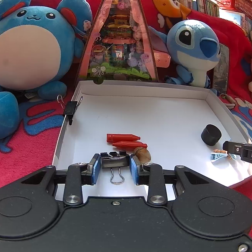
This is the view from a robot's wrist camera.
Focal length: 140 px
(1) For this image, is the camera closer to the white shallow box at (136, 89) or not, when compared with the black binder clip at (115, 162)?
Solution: No.
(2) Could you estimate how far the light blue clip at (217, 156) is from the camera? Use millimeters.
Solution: 185 millimeters.
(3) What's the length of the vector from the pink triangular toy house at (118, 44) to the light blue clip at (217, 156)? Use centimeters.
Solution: 26 centimeters.
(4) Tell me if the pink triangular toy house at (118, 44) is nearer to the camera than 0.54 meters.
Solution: Yes.
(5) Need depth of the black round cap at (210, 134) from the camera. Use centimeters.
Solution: 20 centimeters.
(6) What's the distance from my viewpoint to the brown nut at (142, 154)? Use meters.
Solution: 0.17 meters.
